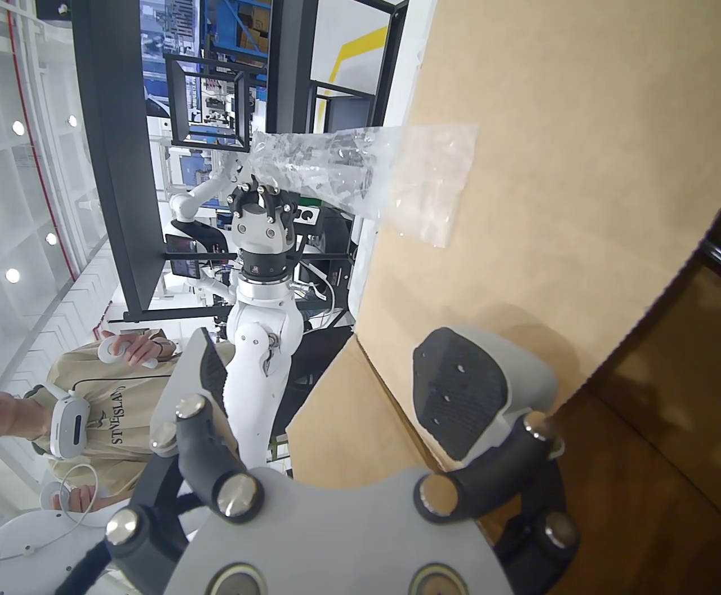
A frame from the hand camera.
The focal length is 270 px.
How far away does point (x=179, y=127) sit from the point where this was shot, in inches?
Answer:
approx. 42.9 inches
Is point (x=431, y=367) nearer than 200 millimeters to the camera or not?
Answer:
yes
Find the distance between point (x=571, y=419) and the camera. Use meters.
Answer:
approx. 0.161 meters
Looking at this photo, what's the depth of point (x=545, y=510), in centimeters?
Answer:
approx. 6.2 centimeters
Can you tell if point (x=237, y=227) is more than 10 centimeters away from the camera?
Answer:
yes
